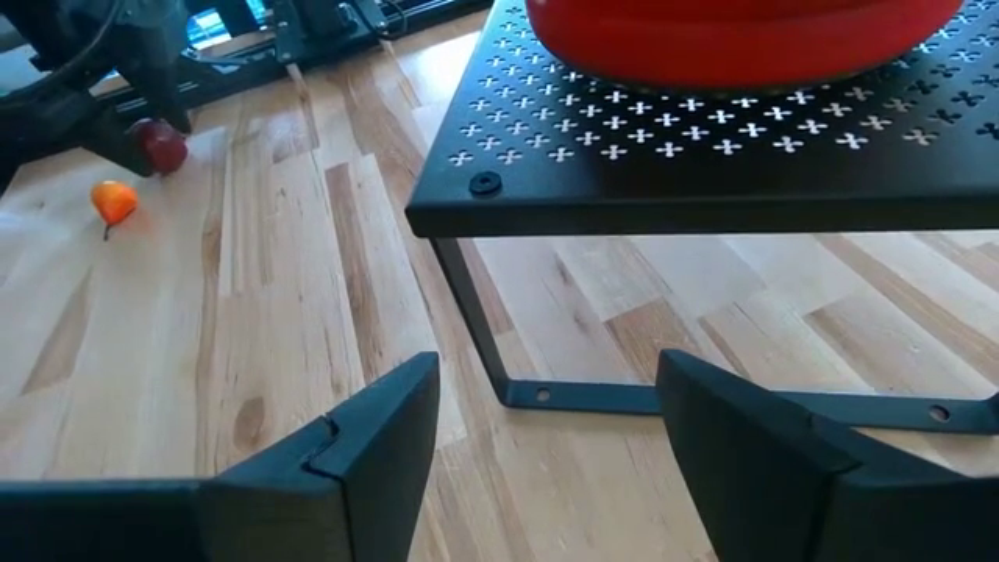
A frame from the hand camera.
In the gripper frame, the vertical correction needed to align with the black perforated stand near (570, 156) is 1.4 in up.
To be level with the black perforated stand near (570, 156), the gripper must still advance 2.4 in.
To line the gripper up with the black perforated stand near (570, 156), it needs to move 0.3 in to the right.
